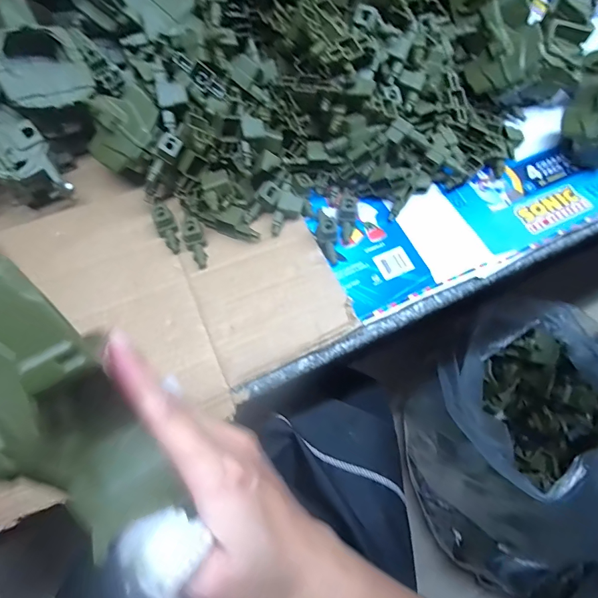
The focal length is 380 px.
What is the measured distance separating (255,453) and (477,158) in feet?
1.29

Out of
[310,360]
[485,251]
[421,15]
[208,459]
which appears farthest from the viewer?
[421,15]

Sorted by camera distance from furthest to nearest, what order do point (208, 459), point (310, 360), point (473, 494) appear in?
point (473, 494), point (310, 360), point (208, 459)

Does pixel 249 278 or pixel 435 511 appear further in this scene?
pixel 435 511

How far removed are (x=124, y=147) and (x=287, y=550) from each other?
36.3 centimetres

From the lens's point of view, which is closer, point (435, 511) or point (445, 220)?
point (445, 220)

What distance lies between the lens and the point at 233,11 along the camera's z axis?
396 mm

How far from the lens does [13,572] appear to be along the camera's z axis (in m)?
0.80

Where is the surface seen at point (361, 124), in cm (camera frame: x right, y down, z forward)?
(6.3, -17.4, 38.4)

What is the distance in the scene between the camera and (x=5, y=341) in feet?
0.37

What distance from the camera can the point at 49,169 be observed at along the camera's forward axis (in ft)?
1.17

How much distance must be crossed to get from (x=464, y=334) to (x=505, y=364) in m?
0.19

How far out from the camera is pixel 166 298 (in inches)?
14.20

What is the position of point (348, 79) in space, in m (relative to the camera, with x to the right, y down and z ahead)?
(0.047, -0.209, 0.366)

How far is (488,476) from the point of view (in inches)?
31.31

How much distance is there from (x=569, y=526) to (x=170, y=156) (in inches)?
32.65

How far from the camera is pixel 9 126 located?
0.34 m

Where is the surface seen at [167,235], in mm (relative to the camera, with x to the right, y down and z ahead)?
(-130, -63, 381)

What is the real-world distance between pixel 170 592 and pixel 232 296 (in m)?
0.25

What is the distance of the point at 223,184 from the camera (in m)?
0.36

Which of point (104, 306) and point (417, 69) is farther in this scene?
point (417, 69)

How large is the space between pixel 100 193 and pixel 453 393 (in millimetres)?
632

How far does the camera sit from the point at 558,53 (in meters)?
0.45
